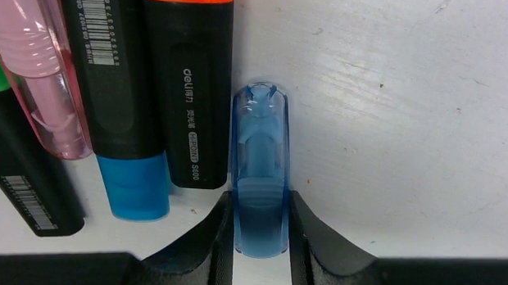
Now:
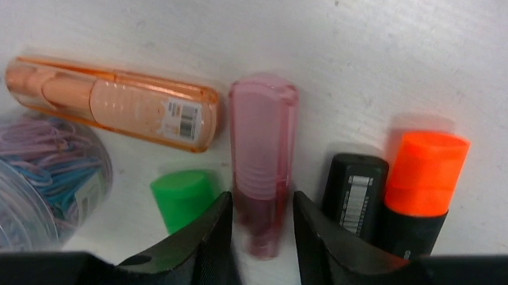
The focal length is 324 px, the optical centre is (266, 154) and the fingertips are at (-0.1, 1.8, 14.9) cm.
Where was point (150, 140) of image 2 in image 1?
out of view
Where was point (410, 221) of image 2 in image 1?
[173, 14]
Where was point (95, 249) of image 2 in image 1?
out of view
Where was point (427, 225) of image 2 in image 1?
[200, 22]
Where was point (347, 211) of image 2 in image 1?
[87, 14]
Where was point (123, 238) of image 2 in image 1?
out of view
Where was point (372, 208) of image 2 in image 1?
[118, 3]
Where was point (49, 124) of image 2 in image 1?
out of view
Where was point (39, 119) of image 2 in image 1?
out of view
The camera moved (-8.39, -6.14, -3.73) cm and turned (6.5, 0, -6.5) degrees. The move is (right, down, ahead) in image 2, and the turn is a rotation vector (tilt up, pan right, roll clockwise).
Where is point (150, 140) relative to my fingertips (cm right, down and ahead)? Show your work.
Same point in image 1: out of view, so can't triangulate
Depth: about 13.2 cm
Right of the camera = (x - centre x) * depth / focal length = (150 - 266) * 13.2 / 324 = -4.7 cm
Down from the camera = (y - centre y) * depth / focal length = (140 - 154) * 13.2 / 324 = -0.6 cm
Offset = (right, down, depth) - fingertips = (-4.7, -0.6, 13.2) - (-0.1, 1.8, 14.9) = (-4.6, -2.4, -1.7) cm
Would closing now pinch that exact spot? no
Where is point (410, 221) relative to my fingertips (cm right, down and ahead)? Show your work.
Same point in image 1: (173, 14)
Lens distortion: small
Without the rotation = (173, 14) rotated by (-6.5, 0, 6.5) degrees = (191, 47)
Parallax in x = 191 - 410 = -219 px
Pixels from centre = 191 - 266 = -75 px
Depth = (focal length * move right - pixels from centre * move ahead) / parallax = (324 * (-8.39) - (-75) * (-3.73)) / (-219) = (-2718.36 - 279.75) / (-219) = -2998.11 / (-219) = 13.7 cm
Right of the camera = (x - centre x) * depth / focal length = (410 - 266) * 13.7 / 324 = 6.1 cm
Down from the camera = (y - centre y) * depth / focal length = (221 - 154) * 13.7 / 324 = 2.8 cm
Offset = (right, down, depth) - fingertips = (6.1, 2.8, 13.7) - (-0.1, 1.8, 14.9) = (6.2, 1.0, -1.2) cm
Would closing now pinch that exact spot? no
